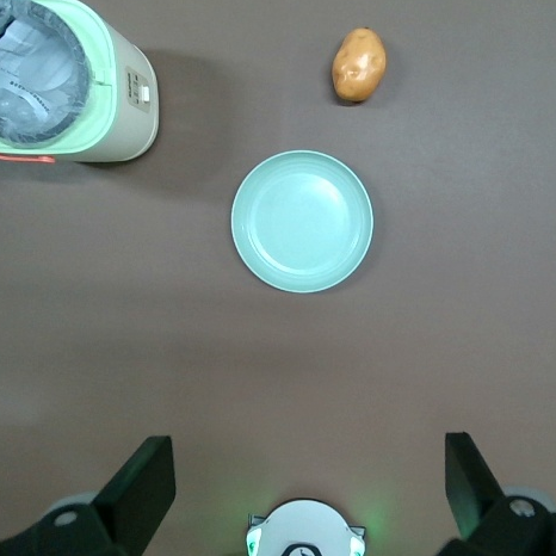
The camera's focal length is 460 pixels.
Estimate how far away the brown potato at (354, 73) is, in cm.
57.5
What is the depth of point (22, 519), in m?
0.725
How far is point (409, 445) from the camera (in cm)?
70.9
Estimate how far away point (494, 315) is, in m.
0.681
